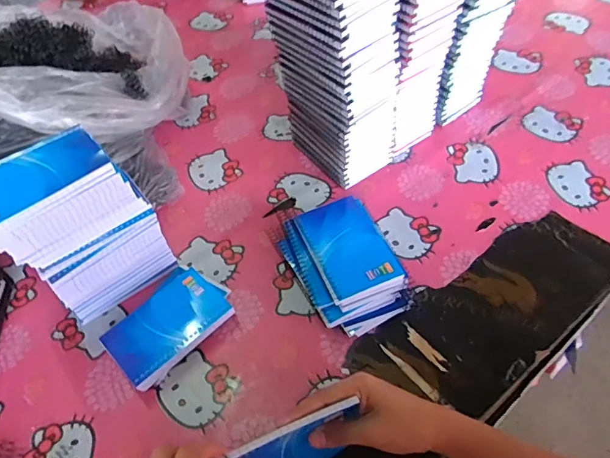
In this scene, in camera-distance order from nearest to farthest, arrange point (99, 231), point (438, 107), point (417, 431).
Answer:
point (417, 431), point (99, 231), point (438, 107)

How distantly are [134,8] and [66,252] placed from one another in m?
0.466

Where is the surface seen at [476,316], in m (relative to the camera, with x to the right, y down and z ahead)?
(0.204, 0.103, 0.574)

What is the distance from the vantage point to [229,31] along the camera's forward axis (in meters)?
1.021

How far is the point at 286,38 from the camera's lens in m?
0.593

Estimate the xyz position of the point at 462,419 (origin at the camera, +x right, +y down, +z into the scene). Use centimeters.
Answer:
(14.3, 17.3, 44.1)

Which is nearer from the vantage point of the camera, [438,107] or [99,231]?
[99,231]

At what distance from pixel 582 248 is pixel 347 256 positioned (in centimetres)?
31.6

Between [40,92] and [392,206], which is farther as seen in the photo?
[392,206]

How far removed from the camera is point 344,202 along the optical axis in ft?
2.027

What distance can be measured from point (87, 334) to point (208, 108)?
0.436 m

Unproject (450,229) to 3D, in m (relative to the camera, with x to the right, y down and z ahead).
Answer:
(0.196, 0.001, 0.654)

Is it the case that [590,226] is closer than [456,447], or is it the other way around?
[456,447]

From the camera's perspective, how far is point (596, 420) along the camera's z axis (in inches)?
54.99

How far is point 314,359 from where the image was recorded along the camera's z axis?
1.805 feet

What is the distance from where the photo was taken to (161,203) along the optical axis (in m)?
0.697

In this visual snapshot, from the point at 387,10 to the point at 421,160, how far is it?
255 mm

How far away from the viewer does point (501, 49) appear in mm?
911

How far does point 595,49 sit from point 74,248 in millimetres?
932

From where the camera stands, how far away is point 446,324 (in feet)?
1.863

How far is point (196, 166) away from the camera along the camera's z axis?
75.3 cm

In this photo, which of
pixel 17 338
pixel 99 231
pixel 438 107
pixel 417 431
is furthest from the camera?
pixel 438 107

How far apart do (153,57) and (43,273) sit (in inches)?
13.64
